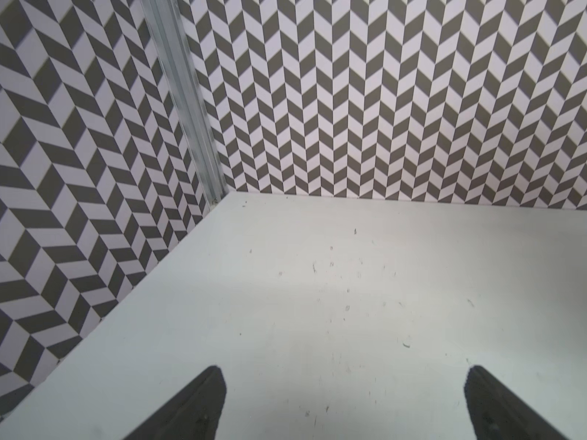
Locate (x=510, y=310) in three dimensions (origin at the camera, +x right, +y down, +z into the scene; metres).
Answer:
(0.227, 0.088, 0.222)

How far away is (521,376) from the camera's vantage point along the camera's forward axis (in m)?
0.17

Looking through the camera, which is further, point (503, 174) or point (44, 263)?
point (503, 174)

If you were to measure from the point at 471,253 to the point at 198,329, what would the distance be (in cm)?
34.0

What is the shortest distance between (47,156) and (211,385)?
29.0cm

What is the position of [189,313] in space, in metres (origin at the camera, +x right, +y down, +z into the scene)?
(-0.109, 0.095, 0.279)

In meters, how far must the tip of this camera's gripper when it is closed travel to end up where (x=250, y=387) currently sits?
0.14

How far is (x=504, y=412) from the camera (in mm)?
58

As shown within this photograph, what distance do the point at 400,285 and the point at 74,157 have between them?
370 mm

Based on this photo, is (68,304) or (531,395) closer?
(531,395)

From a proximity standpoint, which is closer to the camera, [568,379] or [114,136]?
[568,379]

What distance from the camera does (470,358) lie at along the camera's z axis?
0.19 metres

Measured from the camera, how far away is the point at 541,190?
37.8cm

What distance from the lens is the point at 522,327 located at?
0.671 feet

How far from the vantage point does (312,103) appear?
416 millimetres

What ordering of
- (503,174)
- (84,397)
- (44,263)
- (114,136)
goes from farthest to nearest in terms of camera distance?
(503,174), (114,136), (44,263), (84,397)

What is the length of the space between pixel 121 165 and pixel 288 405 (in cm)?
32.5

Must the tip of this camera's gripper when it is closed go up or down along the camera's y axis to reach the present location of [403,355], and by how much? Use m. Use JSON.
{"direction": "down", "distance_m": 0.058}

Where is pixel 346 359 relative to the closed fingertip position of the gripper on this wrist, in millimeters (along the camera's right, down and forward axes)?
(33, 60, 116)

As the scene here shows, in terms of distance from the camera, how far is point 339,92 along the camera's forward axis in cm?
39.5

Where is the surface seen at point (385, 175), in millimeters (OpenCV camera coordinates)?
(173, -77, 438)

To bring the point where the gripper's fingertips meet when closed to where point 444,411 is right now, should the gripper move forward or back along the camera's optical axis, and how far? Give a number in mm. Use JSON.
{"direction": "forward", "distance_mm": 72}

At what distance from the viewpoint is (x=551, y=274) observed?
25.3 cm

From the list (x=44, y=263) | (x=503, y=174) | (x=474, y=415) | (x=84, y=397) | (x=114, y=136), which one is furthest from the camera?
(x=503, y=174)

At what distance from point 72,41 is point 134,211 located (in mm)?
170

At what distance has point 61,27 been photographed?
0.28 meters

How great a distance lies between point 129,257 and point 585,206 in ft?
2.44
